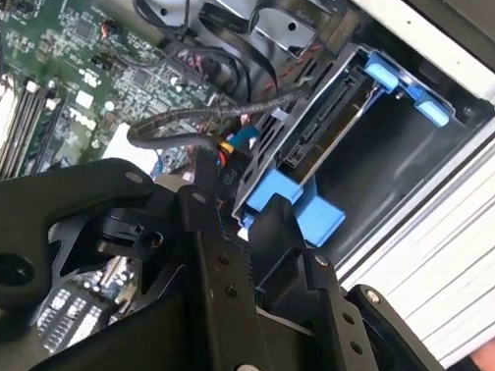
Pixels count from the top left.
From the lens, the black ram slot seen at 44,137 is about 36.0 cm away.
